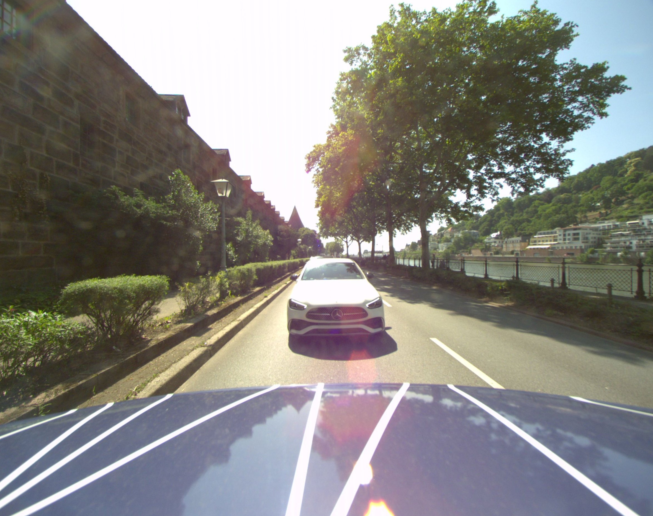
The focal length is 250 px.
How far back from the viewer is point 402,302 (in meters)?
9.00

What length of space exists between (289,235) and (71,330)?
39.4 meters

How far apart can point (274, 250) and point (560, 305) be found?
125 ft

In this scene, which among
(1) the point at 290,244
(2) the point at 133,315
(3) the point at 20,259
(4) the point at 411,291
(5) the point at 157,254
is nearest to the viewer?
(2) the point at 133,315

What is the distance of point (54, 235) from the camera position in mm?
7115

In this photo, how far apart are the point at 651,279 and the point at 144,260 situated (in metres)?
16.4

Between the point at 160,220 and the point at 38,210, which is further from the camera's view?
the point at 160,220

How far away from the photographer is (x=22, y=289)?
20.9 ft

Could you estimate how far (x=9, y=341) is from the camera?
7.18ft

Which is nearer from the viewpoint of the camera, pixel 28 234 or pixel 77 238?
pixel 28 234

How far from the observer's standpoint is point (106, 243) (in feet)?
25.8

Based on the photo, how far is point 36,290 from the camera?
6058mm

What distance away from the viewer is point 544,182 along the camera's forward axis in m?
16.8

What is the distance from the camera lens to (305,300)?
15.3 feet

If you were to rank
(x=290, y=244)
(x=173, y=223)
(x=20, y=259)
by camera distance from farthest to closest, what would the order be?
(x=290, y=244), (x=173, y=223), (x=20, y=259)

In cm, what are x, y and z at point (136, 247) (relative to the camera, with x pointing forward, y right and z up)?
(851, -652, 35)

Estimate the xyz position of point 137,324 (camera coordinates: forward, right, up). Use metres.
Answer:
(3.34, -2.55, -0.90)

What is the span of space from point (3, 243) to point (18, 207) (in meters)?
1.01

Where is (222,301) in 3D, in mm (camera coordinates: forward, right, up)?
(7114, -2954, -1240)

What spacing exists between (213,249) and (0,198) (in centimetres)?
1222

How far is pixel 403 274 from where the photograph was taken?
1890cm

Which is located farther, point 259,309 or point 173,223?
point 173,223

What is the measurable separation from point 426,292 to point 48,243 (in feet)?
44.4
